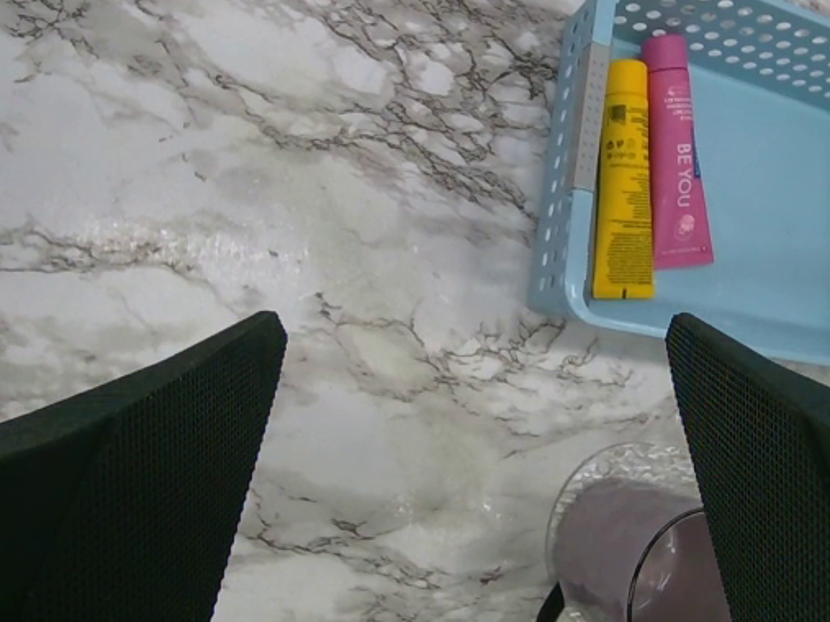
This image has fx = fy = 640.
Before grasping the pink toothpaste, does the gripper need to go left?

No.

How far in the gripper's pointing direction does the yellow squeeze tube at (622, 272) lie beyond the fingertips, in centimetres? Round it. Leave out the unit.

16

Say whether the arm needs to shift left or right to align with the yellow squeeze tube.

right

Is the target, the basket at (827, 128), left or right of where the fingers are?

right

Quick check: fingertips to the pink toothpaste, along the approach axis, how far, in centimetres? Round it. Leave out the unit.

21

